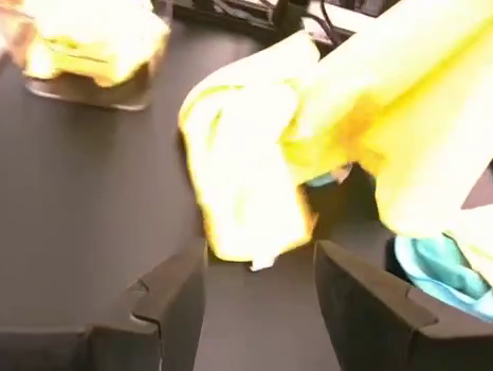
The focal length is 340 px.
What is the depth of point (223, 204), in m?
0.330
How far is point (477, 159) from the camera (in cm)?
28.0
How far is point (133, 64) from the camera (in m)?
0.396
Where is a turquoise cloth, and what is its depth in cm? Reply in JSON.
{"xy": [432, 260], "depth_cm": 37.6}
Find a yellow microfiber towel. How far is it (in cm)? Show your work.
Pixel: (405, 105)
Edge pixels: (366, 29), (405, 234)
Span in pixels = √((405 - 366)² + (234 - 29)²) = 209 px
Physical span ≈ 18.9 cm
Depth = focal length × physical span / span in pixels = 340 × 18.9 / 209 = 30.7 cm
